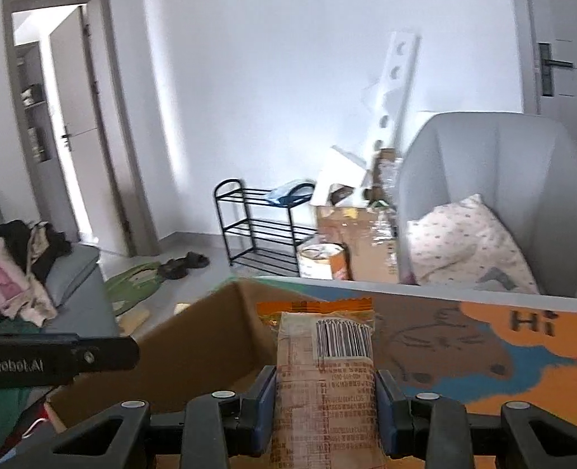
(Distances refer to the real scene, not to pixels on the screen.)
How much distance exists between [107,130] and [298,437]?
3074 mm

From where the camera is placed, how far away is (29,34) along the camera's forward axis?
304.5cm

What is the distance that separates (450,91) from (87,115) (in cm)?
249.5

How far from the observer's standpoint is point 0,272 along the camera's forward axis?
142.5 centimetres

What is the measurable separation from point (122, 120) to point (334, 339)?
9.595 feet

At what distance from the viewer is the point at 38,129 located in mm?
3407

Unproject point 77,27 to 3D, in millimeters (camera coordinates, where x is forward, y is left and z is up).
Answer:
(2527, 1573, 1548)

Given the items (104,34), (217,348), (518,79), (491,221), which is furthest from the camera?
(104,34)

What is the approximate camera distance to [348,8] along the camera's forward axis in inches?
71.52

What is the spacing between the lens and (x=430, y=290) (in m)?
0.503

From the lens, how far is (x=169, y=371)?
0.328m

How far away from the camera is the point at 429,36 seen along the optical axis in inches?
65.46

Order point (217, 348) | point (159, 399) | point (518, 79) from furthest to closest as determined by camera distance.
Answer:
point (518, 79)
point (217, 348)
point (159, 399)

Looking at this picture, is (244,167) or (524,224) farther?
(244,167)

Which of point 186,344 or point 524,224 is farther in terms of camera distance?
point 524,224

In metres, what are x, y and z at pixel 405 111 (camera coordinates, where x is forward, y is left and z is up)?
(1.834, -0.531, 0.583)

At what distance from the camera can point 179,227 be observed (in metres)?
3.063

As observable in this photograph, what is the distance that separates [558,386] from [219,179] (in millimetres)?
2520

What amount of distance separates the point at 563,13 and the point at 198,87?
81.57 inches

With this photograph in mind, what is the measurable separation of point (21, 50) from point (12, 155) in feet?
6.563

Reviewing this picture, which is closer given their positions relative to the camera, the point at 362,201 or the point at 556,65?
the point at 556,65

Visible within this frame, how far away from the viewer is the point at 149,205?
116.53 inches

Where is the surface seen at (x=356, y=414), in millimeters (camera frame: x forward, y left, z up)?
(117, -20, -54)
